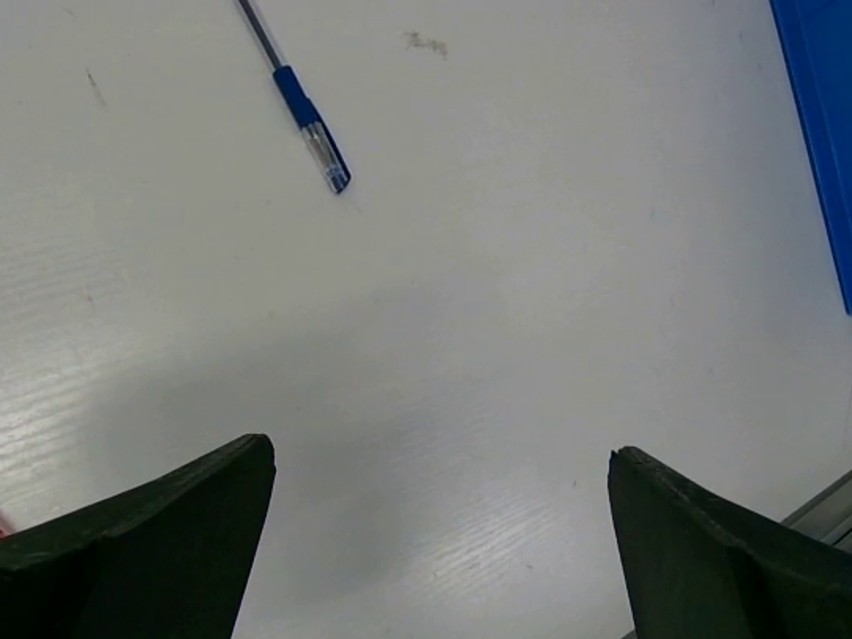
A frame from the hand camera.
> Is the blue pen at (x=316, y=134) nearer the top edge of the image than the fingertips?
Yes.
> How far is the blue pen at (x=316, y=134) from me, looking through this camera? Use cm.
I'd estimate 31.3 cm.
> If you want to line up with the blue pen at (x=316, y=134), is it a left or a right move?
Going by the photo, left.
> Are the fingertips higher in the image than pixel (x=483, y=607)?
Yes.
